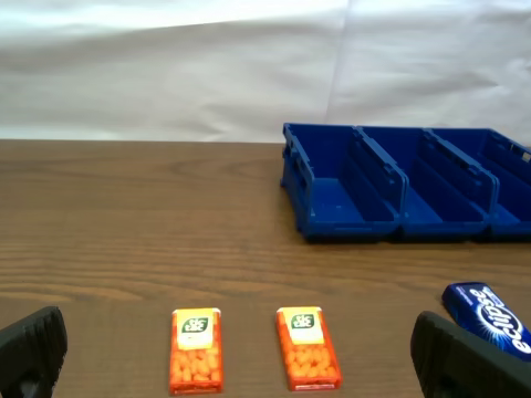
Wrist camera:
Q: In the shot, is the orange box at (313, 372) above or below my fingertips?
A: below
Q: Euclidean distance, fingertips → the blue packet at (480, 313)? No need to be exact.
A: 281 millimeters
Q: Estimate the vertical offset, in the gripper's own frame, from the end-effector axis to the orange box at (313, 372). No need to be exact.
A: 148 millimeters down
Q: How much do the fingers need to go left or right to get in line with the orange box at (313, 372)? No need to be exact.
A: 52 millimeters to the right
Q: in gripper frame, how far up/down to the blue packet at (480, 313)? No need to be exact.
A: 135 millimeters down
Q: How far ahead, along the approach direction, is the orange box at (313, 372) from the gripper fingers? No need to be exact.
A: 105 millimeters
